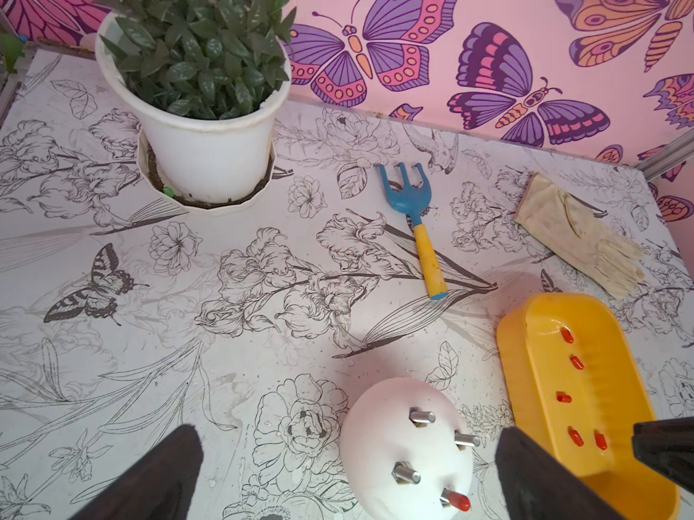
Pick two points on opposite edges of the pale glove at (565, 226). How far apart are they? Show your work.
Actual span ≈ 24.9 cm
Edge pixels: (524, 195), (640, 281)
Apparent span = √((640 − 524)² + (281 − 195)²) = 144 px
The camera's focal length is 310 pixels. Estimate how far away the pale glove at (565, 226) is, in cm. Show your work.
Depth = focal length × actual span / apparent span = 310 × 24.9 / 144 = 53.6 cm
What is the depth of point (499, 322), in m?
0.443
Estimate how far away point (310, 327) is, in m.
0.369
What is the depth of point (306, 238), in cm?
41.1
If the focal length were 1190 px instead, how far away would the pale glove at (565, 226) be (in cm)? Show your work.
Depth = focal length × actual span / apparent span = 1190 × 24.9 / 144 = 205.8 cm
